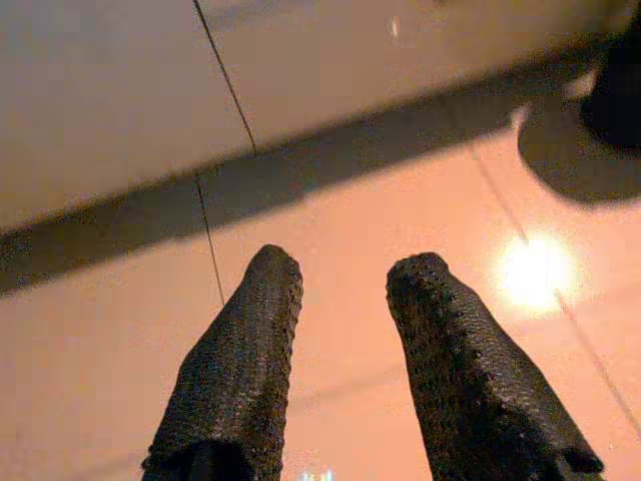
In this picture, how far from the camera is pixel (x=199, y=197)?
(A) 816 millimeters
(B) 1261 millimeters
A
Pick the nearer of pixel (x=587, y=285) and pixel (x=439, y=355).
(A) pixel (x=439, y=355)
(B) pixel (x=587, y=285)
A
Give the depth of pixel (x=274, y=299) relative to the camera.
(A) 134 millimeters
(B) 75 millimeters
B
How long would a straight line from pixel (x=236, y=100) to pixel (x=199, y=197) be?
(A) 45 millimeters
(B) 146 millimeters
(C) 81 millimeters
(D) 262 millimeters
D
